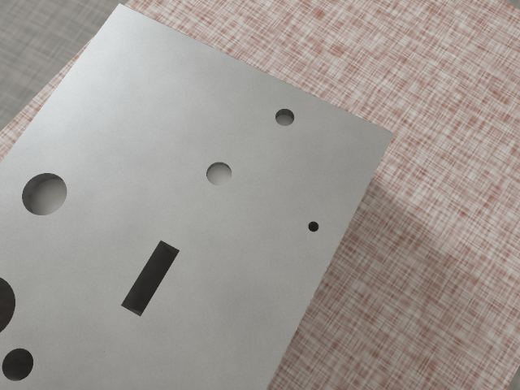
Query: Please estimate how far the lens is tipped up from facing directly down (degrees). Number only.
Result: 17
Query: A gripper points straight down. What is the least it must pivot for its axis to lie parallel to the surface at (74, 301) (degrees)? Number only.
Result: 90
